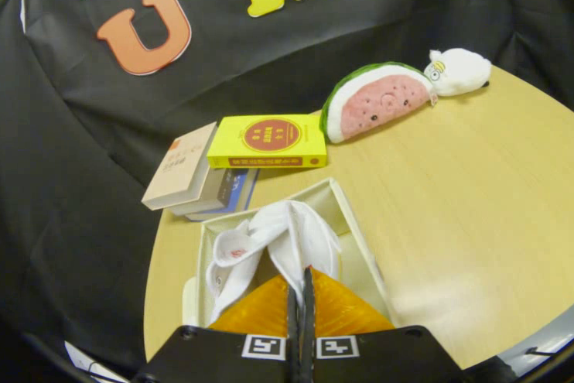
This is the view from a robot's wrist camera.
In the real world, the longest dimension of the yellow book at (x=259, y=141) is about 26.2 centimetres.
Between the storage box at (x=324, y=196) and the watermelon-slice plush at (x=386, y=88), the object deeper in the scene is the watermelon-slice plush.
